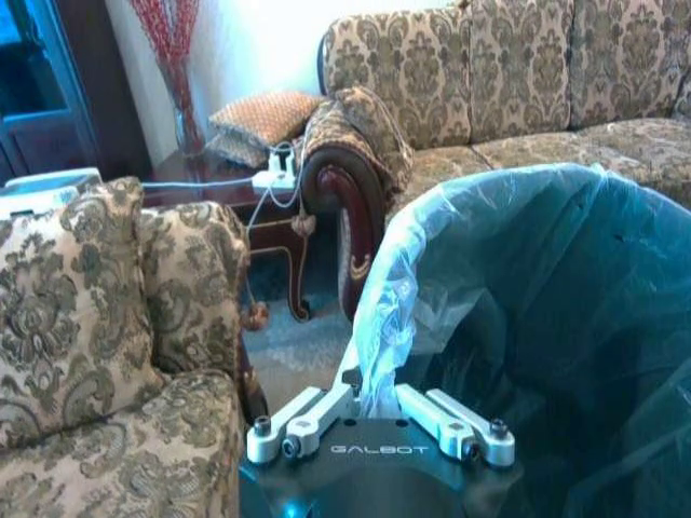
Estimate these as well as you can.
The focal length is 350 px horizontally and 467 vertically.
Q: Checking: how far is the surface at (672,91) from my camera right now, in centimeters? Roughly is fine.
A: Looks like 176 cm.
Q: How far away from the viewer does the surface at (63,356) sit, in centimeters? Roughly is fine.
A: 72 cm or so.
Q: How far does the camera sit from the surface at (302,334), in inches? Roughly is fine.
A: 62 in.
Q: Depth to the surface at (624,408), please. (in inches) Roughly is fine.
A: The surface at (624,408) sits about 9 in away.
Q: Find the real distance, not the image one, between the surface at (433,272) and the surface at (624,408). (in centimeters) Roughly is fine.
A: Close to 15 cm.
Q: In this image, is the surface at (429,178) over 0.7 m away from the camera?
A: Yes.
